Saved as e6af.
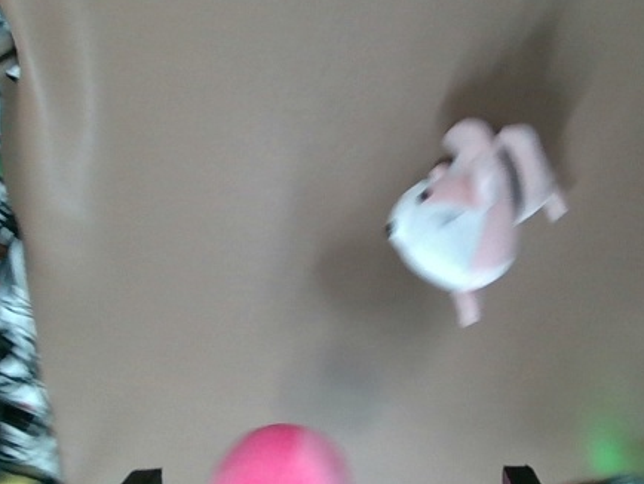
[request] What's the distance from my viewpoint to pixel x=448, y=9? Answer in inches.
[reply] 20.4
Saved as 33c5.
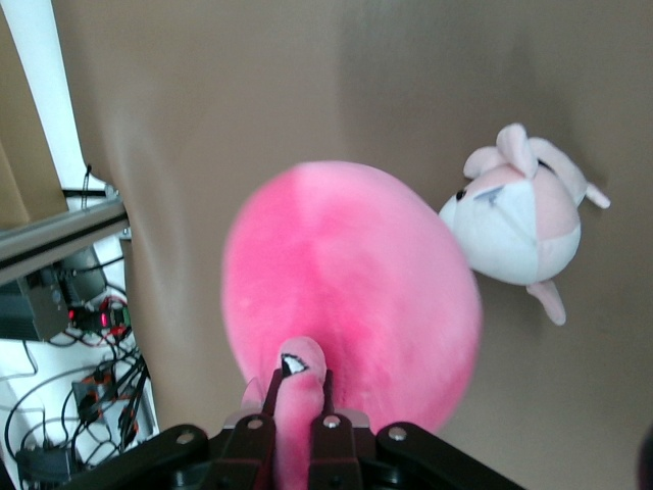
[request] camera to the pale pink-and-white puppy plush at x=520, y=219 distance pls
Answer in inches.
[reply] 11.8
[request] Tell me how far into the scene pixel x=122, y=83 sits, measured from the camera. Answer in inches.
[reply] 20.1
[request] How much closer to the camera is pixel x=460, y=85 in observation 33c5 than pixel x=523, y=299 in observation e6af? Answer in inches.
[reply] 10.8
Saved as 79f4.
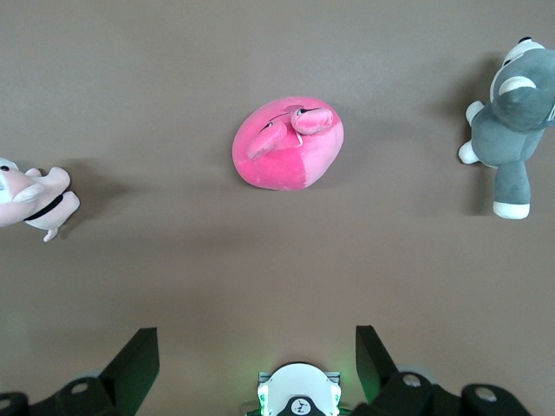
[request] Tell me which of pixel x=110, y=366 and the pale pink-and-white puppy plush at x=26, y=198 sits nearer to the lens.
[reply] pixel x=110, y=366
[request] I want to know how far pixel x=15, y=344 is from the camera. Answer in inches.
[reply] 29.7
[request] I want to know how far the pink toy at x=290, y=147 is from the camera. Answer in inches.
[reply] 19.2
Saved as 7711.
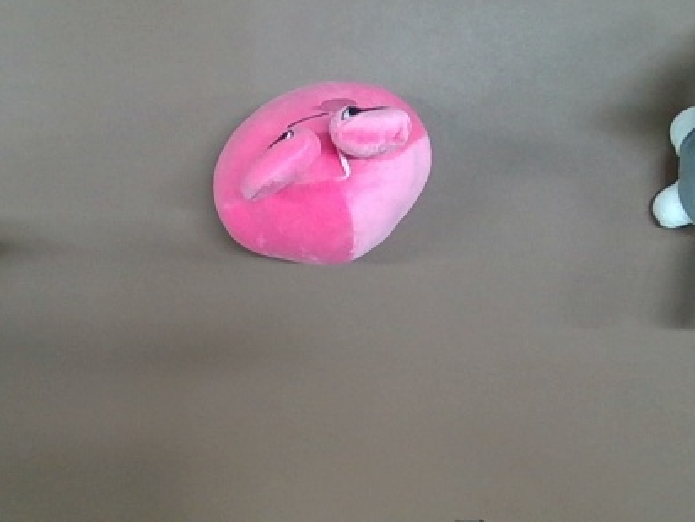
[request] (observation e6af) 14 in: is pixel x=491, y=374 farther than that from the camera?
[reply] Yep
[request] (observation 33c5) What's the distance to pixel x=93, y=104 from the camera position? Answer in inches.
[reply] 20.9
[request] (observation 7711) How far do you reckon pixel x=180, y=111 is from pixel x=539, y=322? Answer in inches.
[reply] 16.3
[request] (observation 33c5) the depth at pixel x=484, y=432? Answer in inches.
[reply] 22.0
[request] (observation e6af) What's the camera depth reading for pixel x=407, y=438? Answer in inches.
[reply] 36.5
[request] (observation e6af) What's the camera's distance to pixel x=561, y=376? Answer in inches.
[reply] 30.1
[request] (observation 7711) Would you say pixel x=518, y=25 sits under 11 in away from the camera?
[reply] Nope
